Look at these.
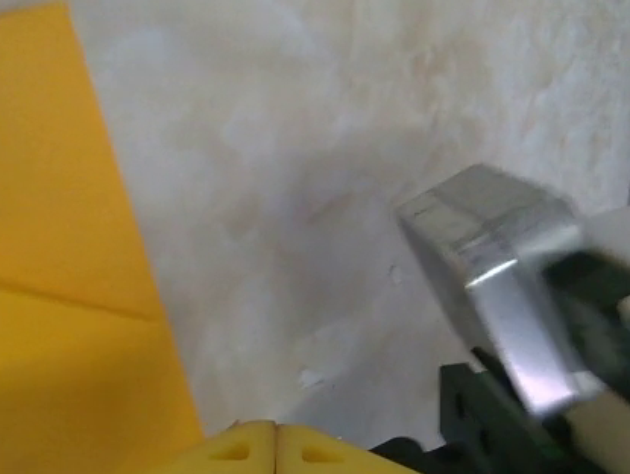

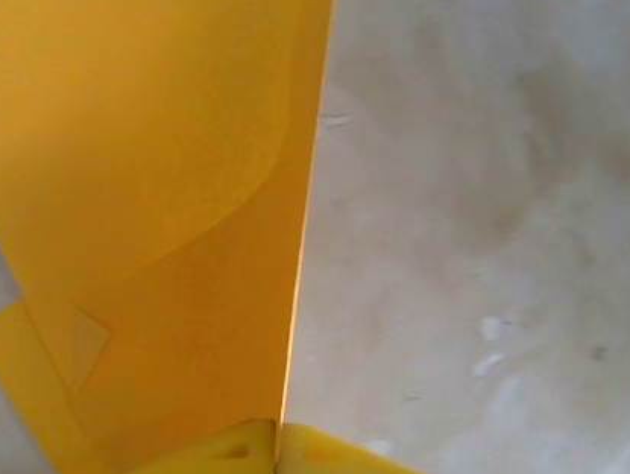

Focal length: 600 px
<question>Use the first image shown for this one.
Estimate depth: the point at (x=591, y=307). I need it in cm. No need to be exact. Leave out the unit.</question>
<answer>10</answer>
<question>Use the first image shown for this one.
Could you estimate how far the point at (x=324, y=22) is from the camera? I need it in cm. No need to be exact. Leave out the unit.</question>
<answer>15</answer>
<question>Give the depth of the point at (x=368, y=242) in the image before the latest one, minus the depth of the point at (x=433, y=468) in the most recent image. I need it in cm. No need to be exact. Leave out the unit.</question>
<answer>3</answer>
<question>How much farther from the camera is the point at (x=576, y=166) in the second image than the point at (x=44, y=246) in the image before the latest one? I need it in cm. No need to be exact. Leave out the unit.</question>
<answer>10</answer>
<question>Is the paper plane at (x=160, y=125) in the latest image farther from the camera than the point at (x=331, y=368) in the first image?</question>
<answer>No</answer>
